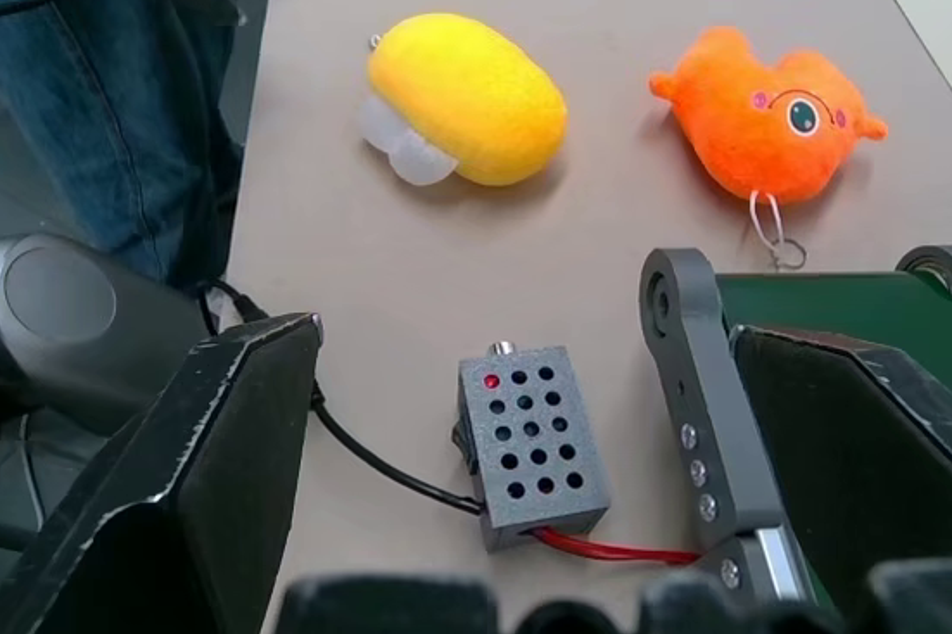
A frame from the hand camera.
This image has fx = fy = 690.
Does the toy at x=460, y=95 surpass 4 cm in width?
yes
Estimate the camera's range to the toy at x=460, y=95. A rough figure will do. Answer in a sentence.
The depth of the toy at x=460, y=95 is 29 cm.
